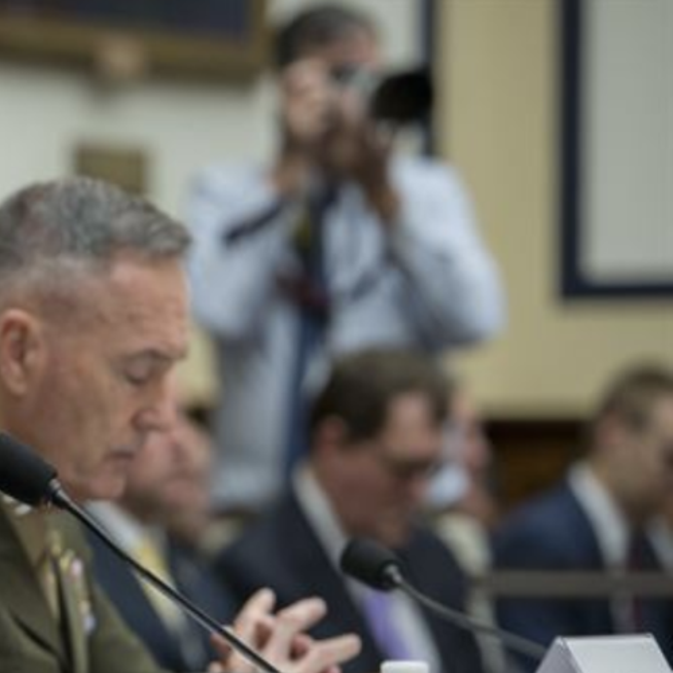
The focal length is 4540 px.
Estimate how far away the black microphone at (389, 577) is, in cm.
470.5
